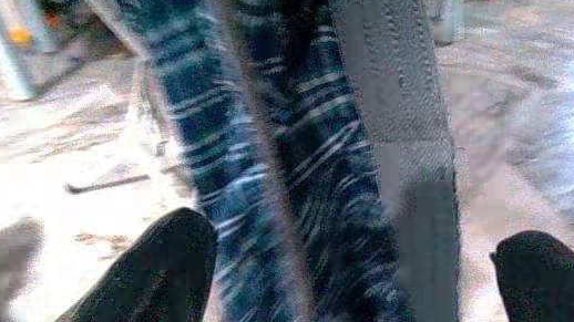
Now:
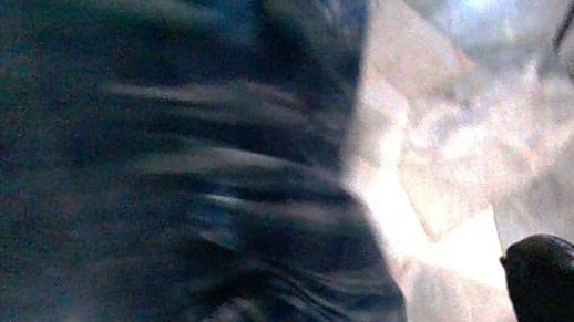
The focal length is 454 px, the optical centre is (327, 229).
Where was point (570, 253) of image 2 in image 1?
on the gripper
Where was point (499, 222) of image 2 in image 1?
out of view
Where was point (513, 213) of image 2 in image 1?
out of view
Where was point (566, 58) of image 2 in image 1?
out of view
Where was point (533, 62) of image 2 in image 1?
out of view
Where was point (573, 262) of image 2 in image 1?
on the gripper
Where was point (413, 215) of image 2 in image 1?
out of view
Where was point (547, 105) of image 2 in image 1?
out of view
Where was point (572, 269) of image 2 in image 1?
on the gripper
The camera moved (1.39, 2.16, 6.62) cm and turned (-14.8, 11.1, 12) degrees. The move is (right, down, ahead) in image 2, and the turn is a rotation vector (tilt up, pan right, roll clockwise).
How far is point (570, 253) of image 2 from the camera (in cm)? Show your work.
Match in image 1: it moves with the camera, so can't triangulate
Depth: about 8.5 cm
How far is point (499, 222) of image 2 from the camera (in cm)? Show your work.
Match in image 1: out of view, so can't triangulate
Depth: about 82.7 cm
